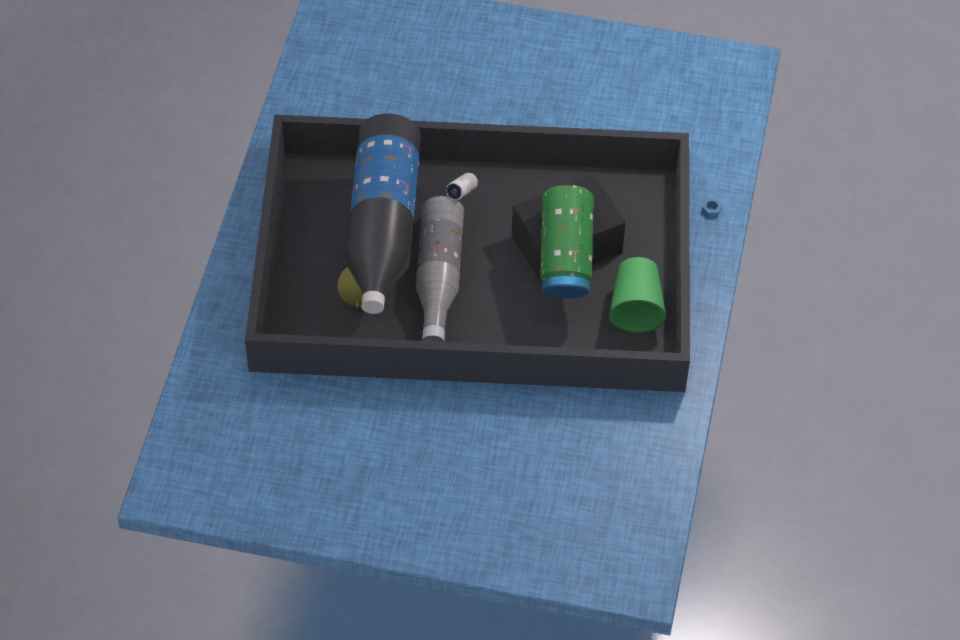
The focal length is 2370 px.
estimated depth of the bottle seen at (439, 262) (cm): 328
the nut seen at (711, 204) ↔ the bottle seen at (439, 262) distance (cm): 42
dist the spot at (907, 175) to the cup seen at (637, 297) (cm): 121
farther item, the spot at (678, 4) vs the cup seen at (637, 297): spot at (678, 4)
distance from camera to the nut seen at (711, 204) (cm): 342
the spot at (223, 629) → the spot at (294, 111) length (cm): 83
